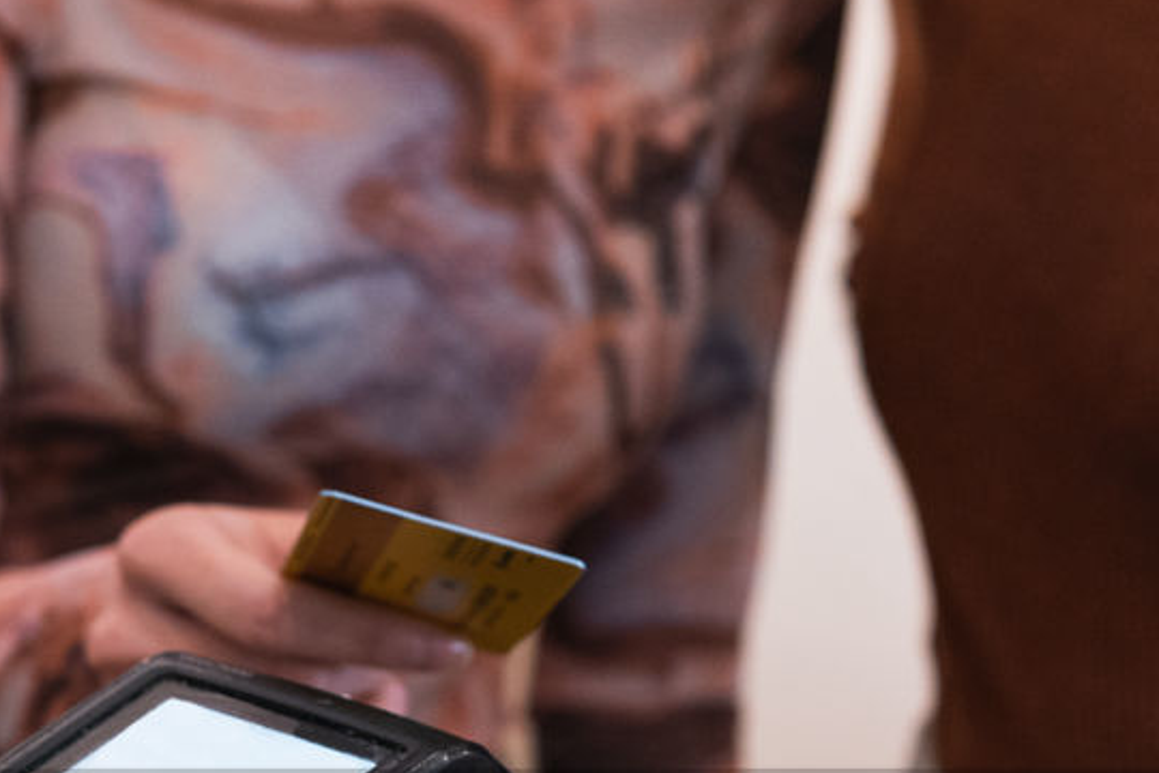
<question>What depth does the camera see the gold credit card seen at (x=434, y=570) at?</question>
<answer>93.9 centimeters</answer>
